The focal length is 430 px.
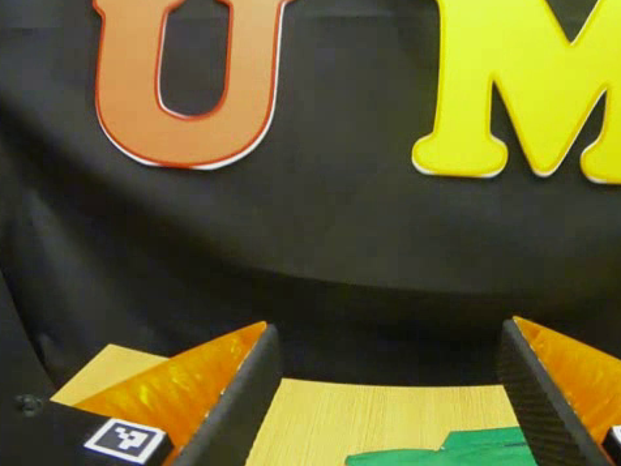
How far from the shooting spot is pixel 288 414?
1.524 feet

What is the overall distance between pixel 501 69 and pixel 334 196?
212mm

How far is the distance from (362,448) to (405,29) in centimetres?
49.4

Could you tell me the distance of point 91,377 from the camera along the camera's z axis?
51.3 cm

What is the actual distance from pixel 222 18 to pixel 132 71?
0.432ft

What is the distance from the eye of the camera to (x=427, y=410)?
45.3cm

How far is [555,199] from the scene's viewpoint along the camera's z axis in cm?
35.5

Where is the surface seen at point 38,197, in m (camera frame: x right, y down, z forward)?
(-0.394, -0.036, 0.507)

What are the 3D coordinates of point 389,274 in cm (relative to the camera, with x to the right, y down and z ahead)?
(7.9, 5.0, 42.0)

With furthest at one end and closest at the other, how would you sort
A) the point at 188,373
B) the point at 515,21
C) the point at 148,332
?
the point at 148,332, the point at 515,21, the point at 188,373

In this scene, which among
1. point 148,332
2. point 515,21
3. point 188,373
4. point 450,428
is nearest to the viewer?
point 188,373

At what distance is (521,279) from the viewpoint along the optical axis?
39.3cm

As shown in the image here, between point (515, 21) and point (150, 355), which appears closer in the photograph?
point (515, 21)

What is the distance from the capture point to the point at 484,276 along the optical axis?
1.315ft

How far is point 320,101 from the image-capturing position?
1.262ft

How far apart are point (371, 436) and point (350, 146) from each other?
359mm

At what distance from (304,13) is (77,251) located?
45.6 centimetres

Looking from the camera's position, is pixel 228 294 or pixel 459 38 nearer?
pixel 459 38

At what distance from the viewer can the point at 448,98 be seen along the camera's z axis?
1.140 ft

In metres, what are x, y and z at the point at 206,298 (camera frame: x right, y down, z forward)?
(-0.127, 0.091, 0.492)

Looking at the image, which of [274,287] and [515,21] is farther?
[274,287]

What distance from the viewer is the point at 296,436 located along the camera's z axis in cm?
42.8

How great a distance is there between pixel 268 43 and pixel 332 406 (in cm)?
46.9
